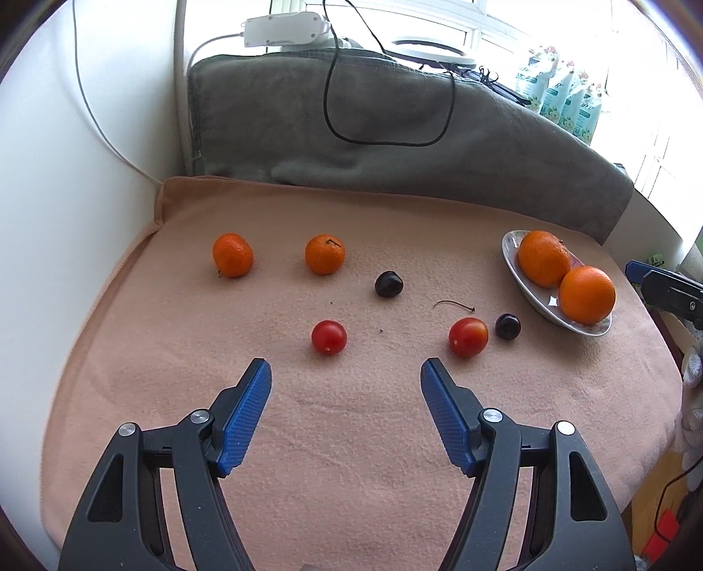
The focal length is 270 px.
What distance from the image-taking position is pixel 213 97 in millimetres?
246

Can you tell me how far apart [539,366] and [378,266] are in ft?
0.605

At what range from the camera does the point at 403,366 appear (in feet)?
0.617

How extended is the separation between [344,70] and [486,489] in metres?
0.348

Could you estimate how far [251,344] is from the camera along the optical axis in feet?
0.616

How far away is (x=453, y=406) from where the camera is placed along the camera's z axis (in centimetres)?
8.0

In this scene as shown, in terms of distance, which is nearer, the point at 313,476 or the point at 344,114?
the point at 313,476

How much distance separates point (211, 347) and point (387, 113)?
30.5cm

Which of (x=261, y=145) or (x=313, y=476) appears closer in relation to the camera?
(x=313, y=476)

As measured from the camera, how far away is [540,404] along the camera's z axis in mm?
165

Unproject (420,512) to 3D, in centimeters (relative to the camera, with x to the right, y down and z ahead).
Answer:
(4.3, 12.8, 11.4)

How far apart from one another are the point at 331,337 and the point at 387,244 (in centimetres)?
14.3

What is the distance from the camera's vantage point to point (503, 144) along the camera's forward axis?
0.278m

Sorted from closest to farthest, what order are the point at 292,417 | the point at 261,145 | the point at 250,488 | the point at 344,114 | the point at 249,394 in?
the point at 249,394 < the point at 250,488 < the point at 292,417 < the point at 344,114 < the point at 261,145

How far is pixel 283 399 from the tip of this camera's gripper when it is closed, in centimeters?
6.1

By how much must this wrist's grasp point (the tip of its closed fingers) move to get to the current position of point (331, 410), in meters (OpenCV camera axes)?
(-0.010, 0.040, 0.029)

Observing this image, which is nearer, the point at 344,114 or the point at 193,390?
the point at 193,390

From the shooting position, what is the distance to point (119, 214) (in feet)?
0.661

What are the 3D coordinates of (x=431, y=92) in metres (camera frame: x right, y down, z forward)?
(0.103, -0.242, 0.250)

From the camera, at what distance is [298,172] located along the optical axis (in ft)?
1.075

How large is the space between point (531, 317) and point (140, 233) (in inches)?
17.63

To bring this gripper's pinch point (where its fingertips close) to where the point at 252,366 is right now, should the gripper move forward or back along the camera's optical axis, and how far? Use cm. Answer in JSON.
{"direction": "back", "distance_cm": 2.6}

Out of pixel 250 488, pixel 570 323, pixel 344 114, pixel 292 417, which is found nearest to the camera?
pixel 250 488

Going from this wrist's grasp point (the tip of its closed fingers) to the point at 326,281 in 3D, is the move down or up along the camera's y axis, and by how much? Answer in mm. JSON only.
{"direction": "up", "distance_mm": 44}

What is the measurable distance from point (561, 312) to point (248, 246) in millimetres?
339

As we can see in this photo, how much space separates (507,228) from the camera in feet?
1.131

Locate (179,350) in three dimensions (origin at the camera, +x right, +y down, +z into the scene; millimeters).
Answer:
(-126, 44, 172)
